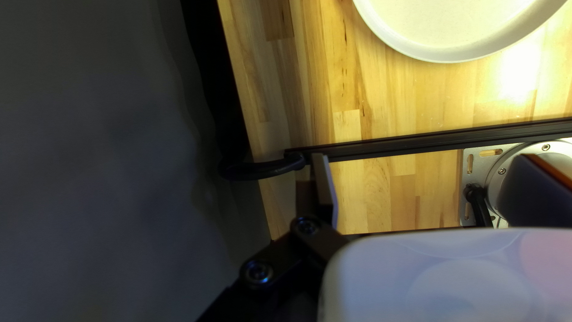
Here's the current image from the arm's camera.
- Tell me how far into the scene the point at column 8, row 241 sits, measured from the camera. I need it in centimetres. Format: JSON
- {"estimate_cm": 23}
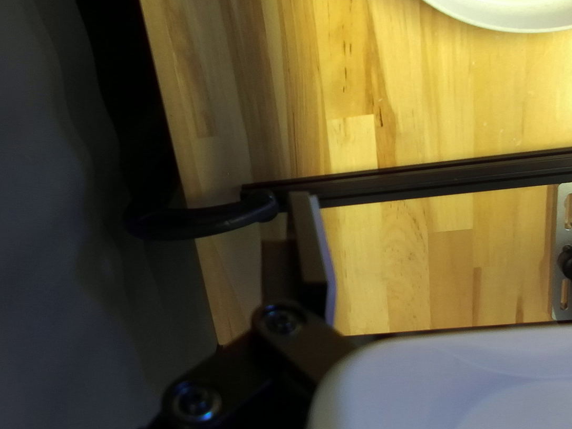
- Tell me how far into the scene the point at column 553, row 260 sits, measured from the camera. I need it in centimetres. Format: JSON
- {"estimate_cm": 46}
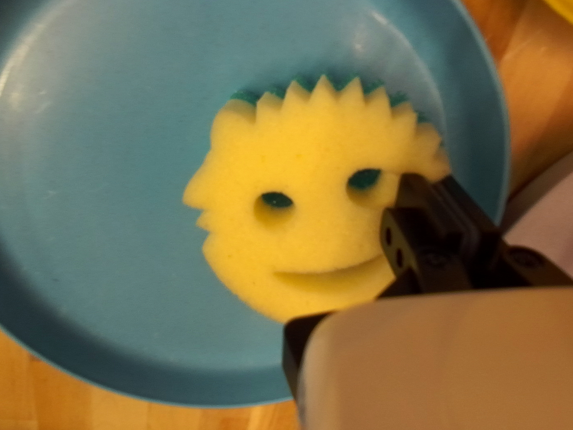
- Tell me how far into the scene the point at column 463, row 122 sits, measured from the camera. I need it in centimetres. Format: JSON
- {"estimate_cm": 19}
